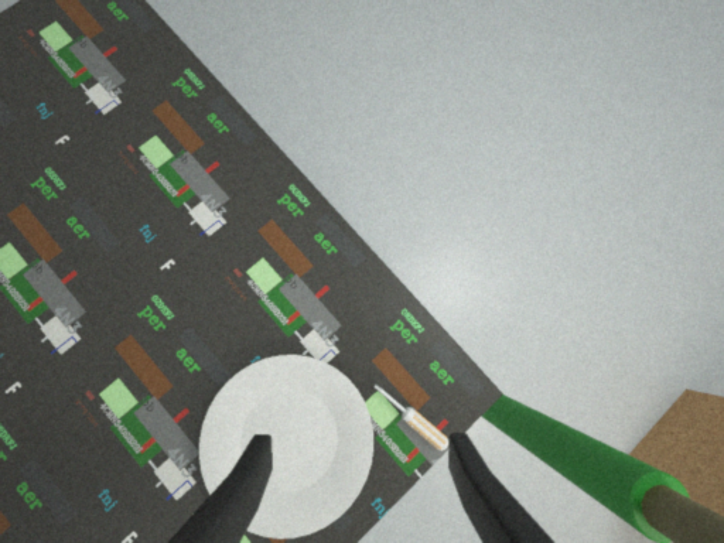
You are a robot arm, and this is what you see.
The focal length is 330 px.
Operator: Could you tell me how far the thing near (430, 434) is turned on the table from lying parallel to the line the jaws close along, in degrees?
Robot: 40°
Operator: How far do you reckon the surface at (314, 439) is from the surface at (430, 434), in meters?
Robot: 0.159 metres
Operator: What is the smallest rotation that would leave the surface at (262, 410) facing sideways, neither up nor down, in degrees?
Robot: 89°
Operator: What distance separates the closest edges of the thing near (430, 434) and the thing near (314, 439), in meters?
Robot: 0.022 metres
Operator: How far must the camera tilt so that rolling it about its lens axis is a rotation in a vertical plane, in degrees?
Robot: 81°
